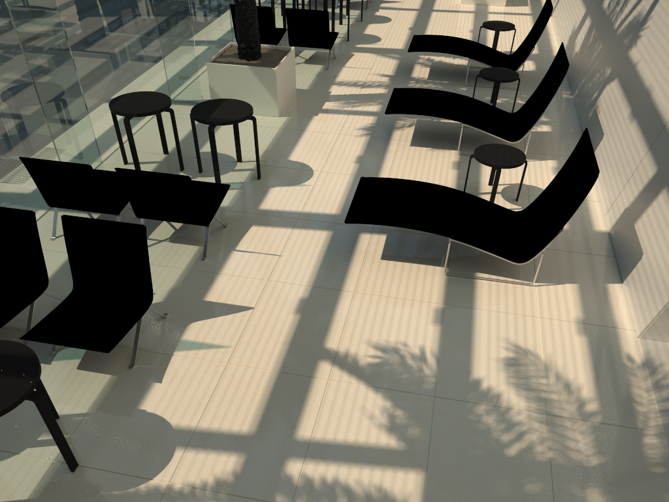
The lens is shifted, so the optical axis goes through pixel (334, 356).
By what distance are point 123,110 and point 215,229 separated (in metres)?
1.74

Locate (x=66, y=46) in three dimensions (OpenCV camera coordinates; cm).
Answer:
(-251, -292, 535)

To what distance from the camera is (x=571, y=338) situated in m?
4.79

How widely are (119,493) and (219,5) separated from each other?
359 inches

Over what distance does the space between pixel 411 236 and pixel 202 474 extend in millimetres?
3372

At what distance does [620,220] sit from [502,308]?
1.89m

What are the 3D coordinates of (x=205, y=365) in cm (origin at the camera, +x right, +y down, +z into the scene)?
(-102, 7, 450)

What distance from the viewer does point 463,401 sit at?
4277 millimetres

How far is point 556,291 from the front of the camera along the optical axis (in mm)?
5257

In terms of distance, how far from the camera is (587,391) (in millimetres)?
4355

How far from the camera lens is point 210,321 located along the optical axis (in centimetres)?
489

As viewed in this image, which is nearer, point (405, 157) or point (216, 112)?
point (216, 112)

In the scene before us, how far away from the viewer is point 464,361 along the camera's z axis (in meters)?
4.58

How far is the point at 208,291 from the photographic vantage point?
519 centimetres

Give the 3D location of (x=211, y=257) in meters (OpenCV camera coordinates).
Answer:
(-1.21, -0.98, 5.58)

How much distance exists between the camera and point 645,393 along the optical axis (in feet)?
14.3

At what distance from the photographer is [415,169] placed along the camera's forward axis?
7.00 m

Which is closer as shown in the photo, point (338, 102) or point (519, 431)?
point (519, 431)

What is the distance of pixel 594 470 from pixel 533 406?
0.62m

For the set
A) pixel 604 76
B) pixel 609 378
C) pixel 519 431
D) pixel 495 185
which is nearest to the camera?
pixel 519 431

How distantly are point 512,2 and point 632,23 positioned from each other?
23.2 ft

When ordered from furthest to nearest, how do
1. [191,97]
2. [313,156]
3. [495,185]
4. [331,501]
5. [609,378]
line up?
[191,97] > [313,156] > [495,185] > [609,378] > [331,501]

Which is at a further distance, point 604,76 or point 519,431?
point 604,76
